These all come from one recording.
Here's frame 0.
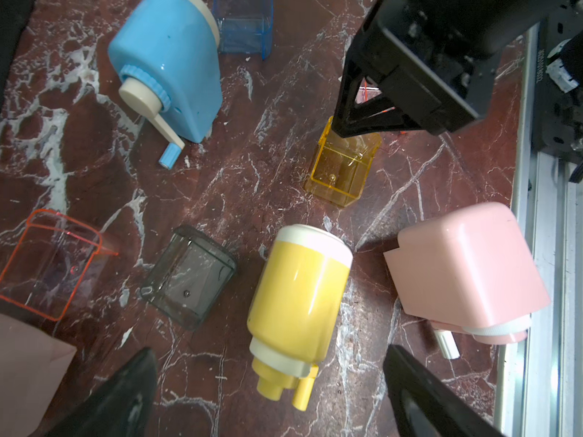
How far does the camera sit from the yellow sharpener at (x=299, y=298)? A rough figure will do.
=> Approx. 13 centimetres
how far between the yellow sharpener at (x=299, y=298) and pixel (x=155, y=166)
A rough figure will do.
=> Approx. 17 centimetres
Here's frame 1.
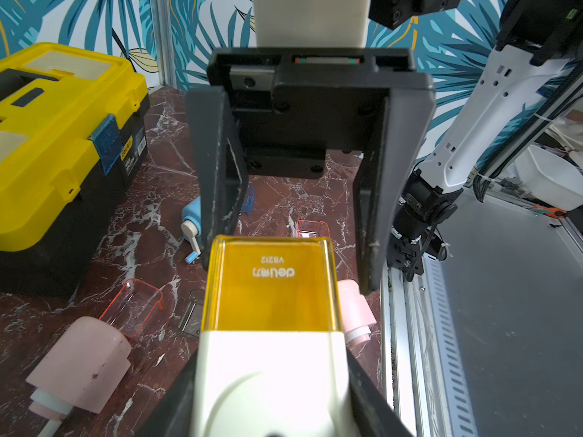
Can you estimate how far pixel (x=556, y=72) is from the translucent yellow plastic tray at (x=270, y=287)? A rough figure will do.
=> Approx. 43 centimetres
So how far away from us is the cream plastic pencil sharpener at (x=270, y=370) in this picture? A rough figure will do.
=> Approx. 7 centimetres
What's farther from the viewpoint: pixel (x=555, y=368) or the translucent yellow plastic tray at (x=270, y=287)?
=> Pixel (x=555, y=368)
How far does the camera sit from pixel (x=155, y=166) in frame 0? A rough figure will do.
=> Approx. 21 centimetres
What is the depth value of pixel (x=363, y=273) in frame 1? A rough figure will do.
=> Approx. 11 centimetres
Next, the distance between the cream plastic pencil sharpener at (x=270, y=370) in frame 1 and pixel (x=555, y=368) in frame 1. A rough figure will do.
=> Approx. 63 centimetres
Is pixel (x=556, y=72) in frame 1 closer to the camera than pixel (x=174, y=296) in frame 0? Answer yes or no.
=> No
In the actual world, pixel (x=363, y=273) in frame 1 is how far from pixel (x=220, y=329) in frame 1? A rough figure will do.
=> Approx. 7 centimetres
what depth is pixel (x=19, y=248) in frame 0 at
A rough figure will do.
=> Approx. 18 centimetres
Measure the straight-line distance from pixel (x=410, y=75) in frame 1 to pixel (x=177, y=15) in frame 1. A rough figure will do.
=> Approx. 84 centimetres
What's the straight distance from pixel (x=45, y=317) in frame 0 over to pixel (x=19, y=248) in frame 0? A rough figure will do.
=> Approx. 6 centimetres
